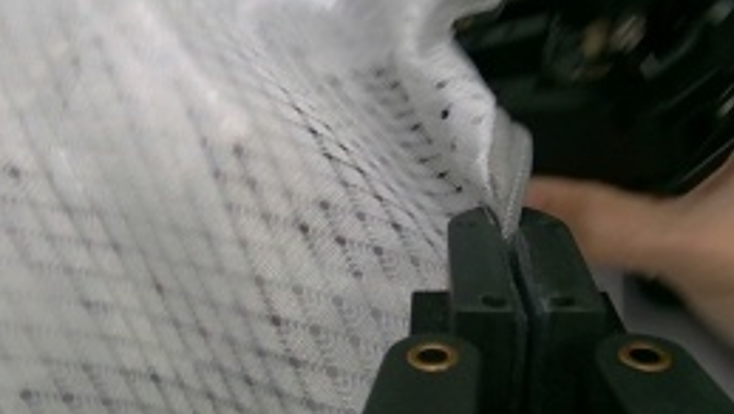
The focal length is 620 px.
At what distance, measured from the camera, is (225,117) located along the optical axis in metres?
0.173

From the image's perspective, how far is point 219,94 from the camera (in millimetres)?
178

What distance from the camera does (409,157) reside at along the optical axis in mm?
149

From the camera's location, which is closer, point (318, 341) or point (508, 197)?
point (508, 197)

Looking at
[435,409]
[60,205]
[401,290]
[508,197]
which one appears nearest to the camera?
[435,409]

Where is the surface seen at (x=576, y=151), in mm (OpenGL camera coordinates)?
(52, 14, -148)

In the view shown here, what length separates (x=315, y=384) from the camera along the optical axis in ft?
0.488

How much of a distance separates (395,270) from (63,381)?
0.272 ft

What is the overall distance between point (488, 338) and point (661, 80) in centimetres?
8.5

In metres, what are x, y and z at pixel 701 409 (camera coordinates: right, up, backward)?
(0.034, -0.020, -0.058)

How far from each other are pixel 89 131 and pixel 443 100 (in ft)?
0.329

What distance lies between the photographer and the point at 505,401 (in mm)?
77

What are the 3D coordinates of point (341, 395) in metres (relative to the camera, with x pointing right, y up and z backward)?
(-0.006, -0.045, -0.147)

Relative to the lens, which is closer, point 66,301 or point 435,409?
point 435,409

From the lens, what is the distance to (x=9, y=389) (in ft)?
0.496

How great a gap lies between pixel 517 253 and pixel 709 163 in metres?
0.079

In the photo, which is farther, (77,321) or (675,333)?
(675,333)

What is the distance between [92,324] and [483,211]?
4.00 inches

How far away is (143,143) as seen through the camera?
172mm

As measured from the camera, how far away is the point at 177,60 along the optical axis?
0.186 meters

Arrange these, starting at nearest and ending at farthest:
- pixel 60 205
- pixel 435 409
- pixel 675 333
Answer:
1. pixel 435 409
2. pixel 60 205
3. pixel 675 333

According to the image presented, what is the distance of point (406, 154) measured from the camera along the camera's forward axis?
15.0cm

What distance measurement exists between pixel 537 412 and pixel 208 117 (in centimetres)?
12.6
